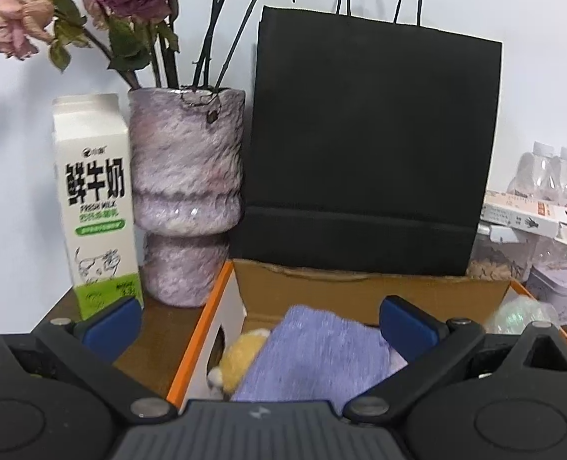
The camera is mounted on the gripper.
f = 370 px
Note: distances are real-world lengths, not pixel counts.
Question: How far are the spot at x=4, y=313 and the spot at x=300, y=380 from each other? Reply in plain English.
Answer: Measured in 3D, the distance from the spot at x=4, y=313 to the spot at x=300, y=380 is 0.64 meters.

Question: depth from camera for the spot at x=516, y=152
Reply in plain English.
Answer: Measured from the camera, the spot at x=516, y=152 is 0.46 meters away.

Question: What distance separates the spot at x=516, y=152 from the spot at x=287, y=10? Reply in plain English.
Answer: Straight-line distance, the spot at x=516, y=152 to the spot at x=287, y=10: 0.38 meters.

Question: Let me know the depth of the spot at x=4, y=313. Reply in plain English.
Answer: From the look of it, the spot at x=4, y=313 is 0.56 meters from the camera.

Question: Which is nearer in depth, the spot at x=528, y=13 or the spot at x=374, y=356? Reply in plain English.
Answer: Of the spot at x=528, y=13 and the spot at x=374, y=356, the one in front from the camera's view is the spot at x=374, y=356.

Question: Give me the depth of the spot at x=300, y=380. Reply in plain English.
Answer: The spot at x=300, y=380 has a depth from the camera of 0.23 meters.

Question: Please report the distance between the lens and the spot at x=2, y=89. Reply in plain English.
Answer: Seen from the camera, the spot at x=2, y=89 lies at a depth of 0.42 meters.

